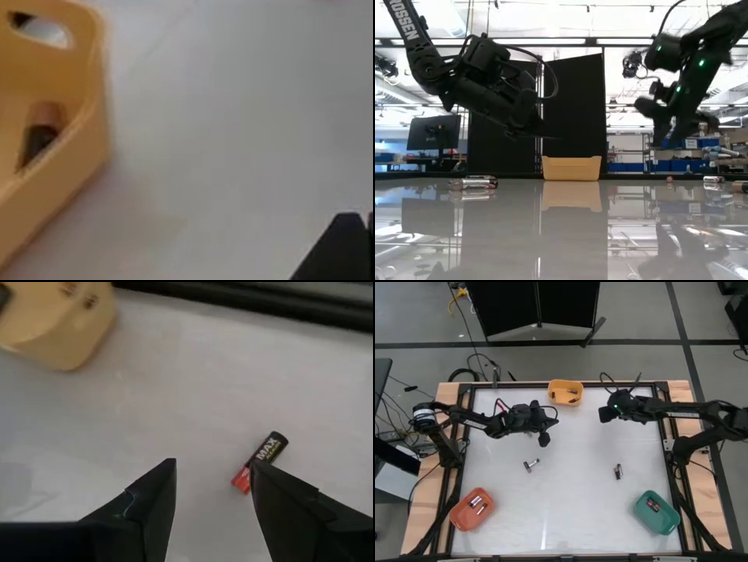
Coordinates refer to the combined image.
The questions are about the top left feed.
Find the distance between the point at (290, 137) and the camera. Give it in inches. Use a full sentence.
The distance from the camera to the point at (290, 137) is 10.3 inches.
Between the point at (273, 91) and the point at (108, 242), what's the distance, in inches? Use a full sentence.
distance from the point at (273, 91) to the point at (108, 242) is roughly 4.1 inches
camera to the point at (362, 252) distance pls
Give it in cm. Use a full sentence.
The point at (362, 252) has a depth from the camera of 8.4 centimeters.
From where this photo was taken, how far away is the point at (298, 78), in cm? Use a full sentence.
In this image, the depth of the point at (298, 78) is roughly 29.0 centimeters.
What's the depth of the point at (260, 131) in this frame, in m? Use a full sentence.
In this image, the depth of the point at (260, 131) is roughly 0.267 meters.
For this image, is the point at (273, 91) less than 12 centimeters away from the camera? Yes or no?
no
